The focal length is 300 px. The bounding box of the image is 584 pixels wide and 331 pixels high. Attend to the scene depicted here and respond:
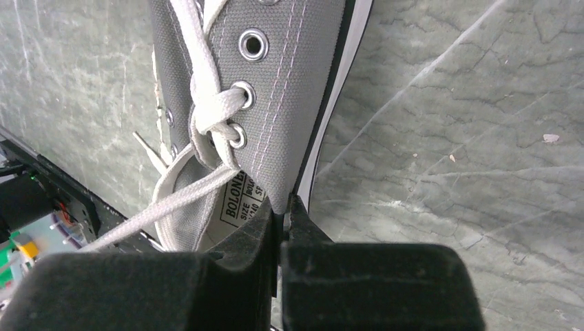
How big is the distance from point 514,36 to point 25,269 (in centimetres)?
102.5

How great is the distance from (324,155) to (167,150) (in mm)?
139

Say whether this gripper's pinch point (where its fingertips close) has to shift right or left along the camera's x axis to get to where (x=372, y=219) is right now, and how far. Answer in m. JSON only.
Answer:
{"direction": "right", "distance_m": 0.047}

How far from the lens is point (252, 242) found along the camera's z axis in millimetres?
84

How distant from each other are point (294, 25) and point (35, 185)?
1.506ft

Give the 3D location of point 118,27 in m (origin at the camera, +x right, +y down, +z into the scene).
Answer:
(-0.120, -0.092, 0.199)

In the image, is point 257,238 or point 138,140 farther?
point 138,140

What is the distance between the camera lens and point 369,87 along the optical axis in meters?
0.133

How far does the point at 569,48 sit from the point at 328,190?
116mm

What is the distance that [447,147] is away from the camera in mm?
127

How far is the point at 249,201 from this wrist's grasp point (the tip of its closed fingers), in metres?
0.018

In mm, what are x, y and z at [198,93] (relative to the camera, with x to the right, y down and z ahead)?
(-34, -24, 101)

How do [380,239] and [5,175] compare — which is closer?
[380,239]

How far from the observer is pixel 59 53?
0.252 meters

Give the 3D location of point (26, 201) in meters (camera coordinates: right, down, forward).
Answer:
(-0.343, 0.048, 0.374)

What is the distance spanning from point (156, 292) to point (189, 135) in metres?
0.106

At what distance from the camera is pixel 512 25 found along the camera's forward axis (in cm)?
9.9

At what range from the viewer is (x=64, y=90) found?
0.911 ft

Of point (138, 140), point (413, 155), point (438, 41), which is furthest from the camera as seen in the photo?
point (138, 140)

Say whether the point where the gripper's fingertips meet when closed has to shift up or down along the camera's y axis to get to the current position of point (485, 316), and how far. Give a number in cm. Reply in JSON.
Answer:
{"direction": "down", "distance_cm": 6.2}

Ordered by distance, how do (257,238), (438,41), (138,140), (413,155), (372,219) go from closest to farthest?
(257,238), (438,41), (413,155), (372,219), (138,140)

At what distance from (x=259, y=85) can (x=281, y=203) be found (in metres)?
0.045

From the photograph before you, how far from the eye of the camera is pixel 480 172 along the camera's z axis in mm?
125

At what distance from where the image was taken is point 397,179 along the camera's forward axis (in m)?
0.146

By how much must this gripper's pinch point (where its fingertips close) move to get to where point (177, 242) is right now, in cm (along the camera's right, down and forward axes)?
(-5.6, 2.2, 0.5)

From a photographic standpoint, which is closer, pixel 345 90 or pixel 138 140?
pixel 345 90

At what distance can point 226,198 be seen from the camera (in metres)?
0.151
